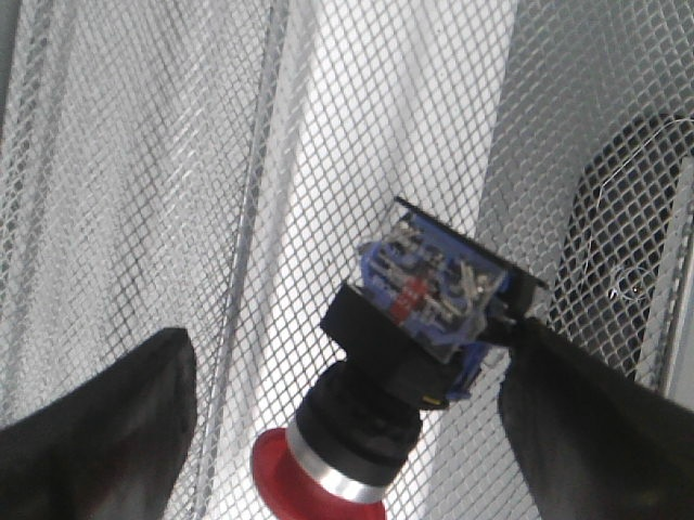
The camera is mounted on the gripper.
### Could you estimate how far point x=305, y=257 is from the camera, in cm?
~25.0cm

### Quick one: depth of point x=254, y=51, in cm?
~24.6cm

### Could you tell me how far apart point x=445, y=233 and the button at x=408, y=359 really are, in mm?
~32mm

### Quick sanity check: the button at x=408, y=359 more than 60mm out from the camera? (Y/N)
Y

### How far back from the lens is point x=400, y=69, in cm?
~24.0cm

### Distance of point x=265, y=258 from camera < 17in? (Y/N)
Y

